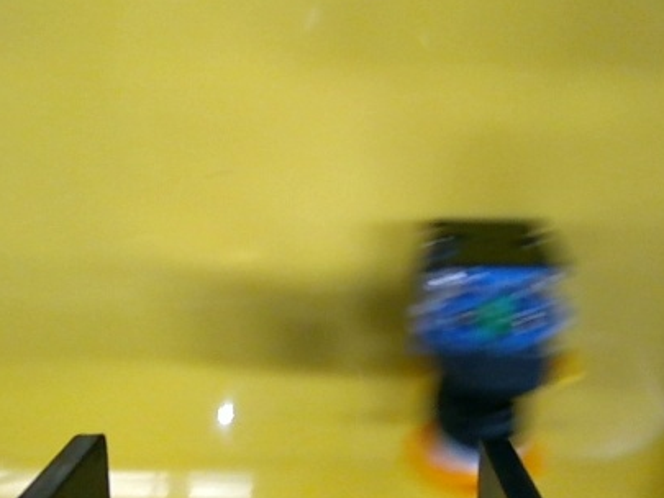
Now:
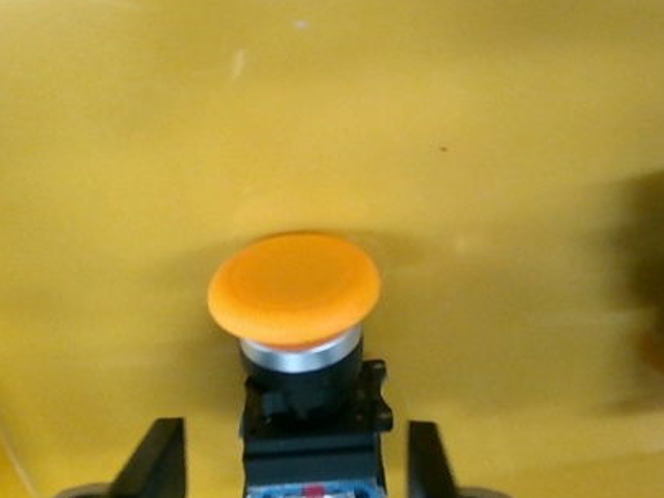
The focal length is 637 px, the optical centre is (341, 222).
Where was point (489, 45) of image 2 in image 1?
[258, 92]
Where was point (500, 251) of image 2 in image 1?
[272, 267]
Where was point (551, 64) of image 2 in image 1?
[313, 116]
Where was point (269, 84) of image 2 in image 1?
[72, 98]
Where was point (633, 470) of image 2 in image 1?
[395, 475]
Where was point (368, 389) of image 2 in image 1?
moved
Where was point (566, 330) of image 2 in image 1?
[331, 343]
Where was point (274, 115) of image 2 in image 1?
[77, 124]
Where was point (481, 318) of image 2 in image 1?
[256, 322]
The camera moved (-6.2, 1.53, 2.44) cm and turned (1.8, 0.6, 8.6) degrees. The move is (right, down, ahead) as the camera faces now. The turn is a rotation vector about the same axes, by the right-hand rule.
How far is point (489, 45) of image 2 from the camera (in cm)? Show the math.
Match in image 1: (258, 92)
Lens distortion: small
Without the rotation = (258, 92) rotated by (-1.8, -0.6, -8.6) degrees = (235, 127)
Parallax in x = 235 - 489 = -254 px
Pixels from centre = 235 - 341 = -106 px
Depth = (focal length * move right - pixels from centre * move ahead) / parallax = (637 * (-6.2) - (-106) * 2.44) / (-254) = (-3949.4 - (-258.64)) / (-254) = -3690.76 / (-254) = 14.5 cm
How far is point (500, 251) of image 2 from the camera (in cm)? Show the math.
Match in image 1: (272, 267)
Lens distortion: small
Without the rotation = (272, 267) rotated by (-1.8, -0.6, -8.6) degrees = (274, 298)
Parallax in x = 274 - 500 = -226 px
Pixels from centre = 274 - 341 = -67 px
Depth = (focal length * move right - pixels from centre * move ahead) / parallax = (637 * (-6.2) - (-67) * 2.44) / (-226) = (-3949.4 - (-163.48)) / (-226) = -3785.92 / (-226) = 16.8 cm
